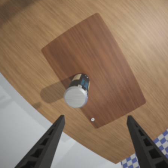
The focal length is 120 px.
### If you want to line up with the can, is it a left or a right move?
left

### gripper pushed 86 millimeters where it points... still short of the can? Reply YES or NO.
YES.

